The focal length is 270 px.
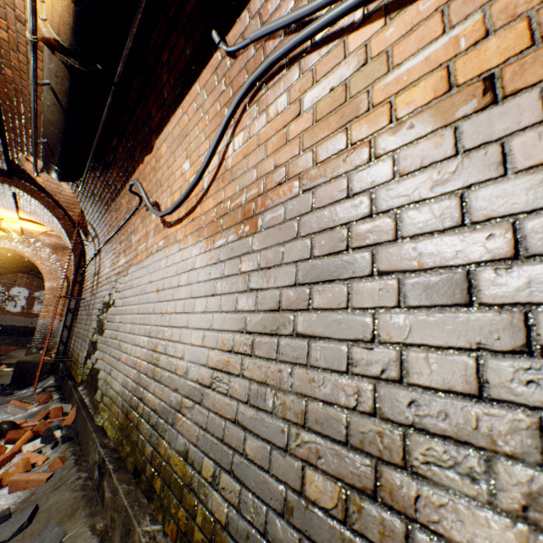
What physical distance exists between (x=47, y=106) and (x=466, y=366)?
3656 mm

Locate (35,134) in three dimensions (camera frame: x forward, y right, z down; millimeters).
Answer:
(2787, -2426, -1407)

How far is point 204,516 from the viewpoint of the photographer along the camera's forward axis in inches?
45.7

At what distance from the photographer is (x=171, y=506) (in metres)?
1.39

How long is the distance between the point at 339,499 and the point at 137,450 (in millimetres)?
1754

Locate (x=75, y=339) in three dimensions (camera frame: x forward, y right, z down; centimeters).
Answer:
(603, -436, 152)

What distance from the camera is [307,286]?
0.97 m

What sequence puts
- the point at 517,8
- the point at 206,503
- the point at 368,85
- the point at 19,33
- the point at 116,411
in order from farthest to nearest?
1. the point at 19,33
2. the point at 116,411
3. the point at 206,503
4. the point at 368,85
5. the point at 517,8

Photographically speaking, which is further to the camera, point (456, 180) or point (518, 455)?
point (456, 180)

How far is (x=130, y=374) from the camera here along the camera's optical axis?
7.82 ft

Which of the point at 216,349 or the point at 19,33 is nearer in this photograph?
the point at 216,349

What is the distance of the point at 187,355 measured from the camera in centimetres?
159

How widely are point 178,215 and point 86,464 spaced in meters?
2.36

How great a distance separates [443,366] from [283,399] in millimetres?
538

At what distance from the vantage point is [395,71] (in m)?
0.84

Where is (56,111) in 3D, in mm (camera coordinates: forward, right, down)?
(2555, -2024, -1505)

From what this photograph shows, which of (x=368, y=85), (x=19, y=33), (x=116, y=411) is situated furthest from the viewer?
(x=19, y=33)

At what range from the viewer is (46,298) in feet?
36.4

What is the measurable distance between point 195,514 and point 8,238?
13681 millimetres

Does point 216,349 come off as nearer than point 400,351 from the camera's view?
No

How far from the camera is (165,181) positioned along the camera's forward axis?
2.51m

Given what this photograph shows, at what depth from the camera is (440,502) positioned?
0.56 m

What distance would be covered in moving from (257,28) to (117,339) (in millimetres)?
3044
